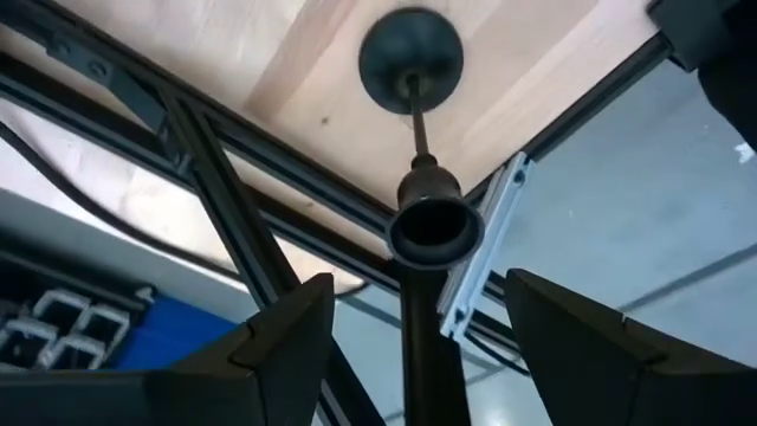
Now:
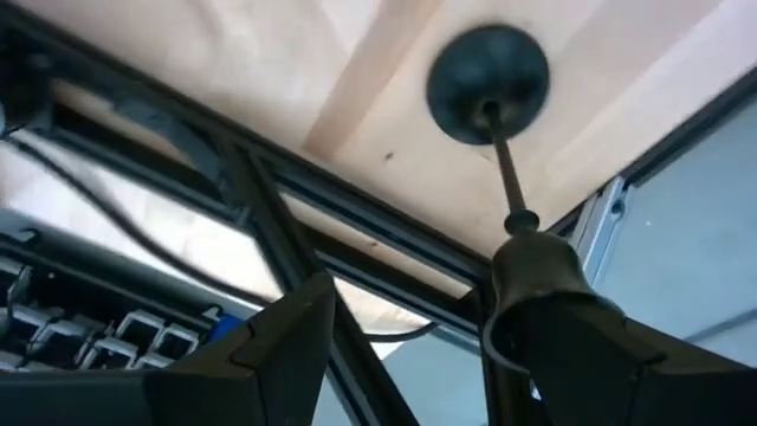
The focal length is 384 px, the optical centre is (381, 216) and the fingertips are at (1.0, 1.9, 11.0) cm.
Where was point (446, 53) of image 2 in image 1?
[376, 29]
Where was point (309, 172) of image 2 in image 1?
[249, 131]
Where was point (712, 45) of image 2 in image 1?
[591, 41]
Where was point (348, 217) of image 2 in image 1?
[287, 176]
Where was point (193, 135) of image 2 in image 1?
[135, 85]
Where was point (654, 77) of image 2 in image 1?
[547, 65]
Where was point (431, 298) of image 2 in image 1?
[364, 259]
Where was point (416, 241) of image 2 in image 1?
[349, 202]
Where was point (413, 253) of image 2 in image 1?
[347, 214]
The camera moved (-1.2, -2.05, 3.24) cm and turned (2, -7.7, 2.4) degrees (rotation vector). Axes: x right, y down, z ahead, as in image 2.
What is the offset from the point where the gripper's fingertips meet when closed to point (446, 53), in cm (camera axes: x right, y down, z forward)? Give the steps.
Match in image 1: (376, 29)
Lens distortion: small
With the camera's turn undone = (376, 29) rotated by (-2, 7.7, -2.4) degrees = (420, 44)
Disparity in x = 420 - 446 = -26 px
Pixels from centre = 420 - 381 = 39 px
Depth = (focal length × move right - pixels from centre × move ahead) / disparity = (384 × (-1.2) - 39 × 3.24) / (-26) = (-460.8 - 126.36) / (-26) = -587.16 / (-26) = 22.6 cm
Right of the camera = (x - centre x) × depth / focal length = (446 - 381) × 22.6 / 384 = 3.8 cm
Down from the camera = (y - centre y) × depth / focal length = (53 - 216) × 22.6 / 384 = -9.6 cm
Offset = (right, down, depth) - fingertips = (3.8, -9.6, 22.6) - (1.0, 1.9, 11.0) = (2.8, -11.5, 11.6) cm
Between the fingers? no
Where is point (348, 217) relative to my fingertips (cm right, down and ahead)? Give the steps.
Match in image 1: (287, 176)
Lens distortion: small
With the camera's turn undone = (287, 176) rotated by (-2, 7.7, -2.4) degrees = (339, 193)
Disparity in y = 193 - 217 = -24 px
Pixels from centre = 193 - 216 = -23 px
Depth = (focal length × move down - pixels from centre × move ahead) / disparity = (384 × (-2.05) - (-23) × 3.24) / (-24) = (-787.2 - (-74.52)) / (-24) = -712.68 / (-24) = 29.7 cm
Right of the camera = (x - centre x) × depth / focal length = (348 - 381) × 29.7 / 384 = -2.6 cm
Down from the camera = (y - centre y) × depth / focal length = (217 - 216) × 29.7 / 384 = 0.1 cm
Offset = (right, down, depth) - fingertips = (-2.6, 0.1, 29.7) - (1.0, 1.9, 11.0) = (-3.6, -1.8, 18.7) cm
Between the fingers? no
